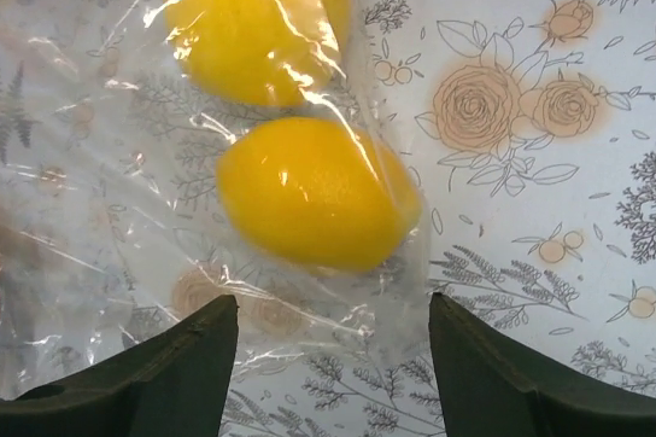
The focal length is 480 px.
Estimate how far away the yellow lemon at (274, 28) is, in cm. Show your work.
Actual span ≈ 7.1 cm
Opposite edges: (170, 28), (349, 28)
Apparent span = 349 - 170 = 179 px
Depth = focal length × actual span / apparent span = 480 × 7.1 / 179 = 19.0 cm
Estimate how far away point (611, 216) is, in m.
0.22
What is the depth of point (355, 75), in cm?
23.5
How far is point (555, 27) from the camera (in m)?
0.22
